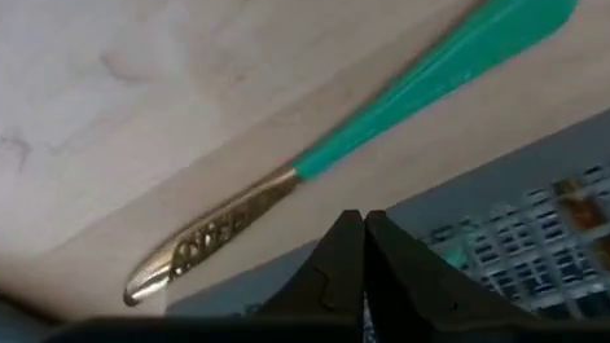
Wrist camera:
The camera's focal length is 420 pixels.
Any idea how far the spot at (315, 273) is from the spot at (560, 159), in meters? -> 0.123m.
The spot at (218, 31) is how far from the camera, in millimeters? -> 120mm.
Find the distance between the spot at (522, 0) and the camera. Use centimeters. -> 11.6cm.
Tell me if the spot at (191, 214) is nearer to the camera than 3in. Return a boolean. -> False
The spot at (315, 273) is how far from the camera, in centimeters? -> 7.0cm.
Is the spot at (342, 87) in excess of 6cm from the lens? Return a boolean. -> True
